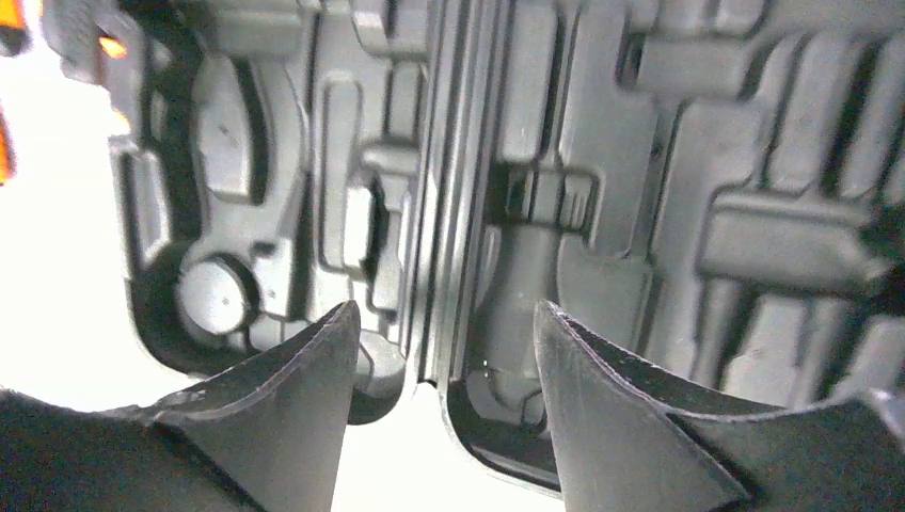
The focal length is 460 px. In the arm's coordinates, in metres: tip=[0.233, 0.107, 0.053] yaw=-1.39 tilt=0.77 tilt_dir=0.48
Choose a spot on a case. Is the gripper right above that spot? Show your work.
Case: pixel (447, 162)
Where the gripper would land: (458, 300)
Error right in the picture ≈ -0.003 m
Error up in the picture ≈ 0.048 m
Picture right, in the arm's axes = (cos(yaw), sin(yaw)) = (cos(-1.39), sin(-1.39)) = (0.180, -0.984)
Picture up, in the arm's axes = (-sin(yaw), cos(yaw)) = (0.984, 0.180)
Move = error right × picture right + error up × picture up = -0.003 × (0.180, -0.984) + 0.048 × (0.984, 0.180) = (0.047, 0.012) m
Target = tip + move = (0.233, 0.107) + (0.047, 0.012) = (0.280, 0.119) m
Distance to move = √(0.047² + 0.012²) = 0.049 m
Lined up (within 0.02 m)? 0.049 ≥ 0.02, so no
